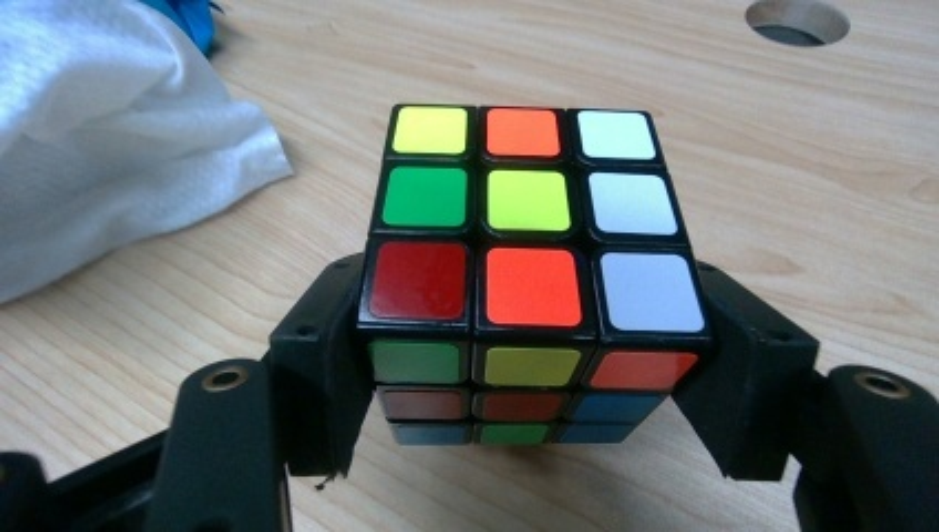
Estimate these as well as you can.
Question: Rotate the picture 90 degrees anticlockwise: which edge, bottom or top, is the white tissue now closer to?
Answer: bottom

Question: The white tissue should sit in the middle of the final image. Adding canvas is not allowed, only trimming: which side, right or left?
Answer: right

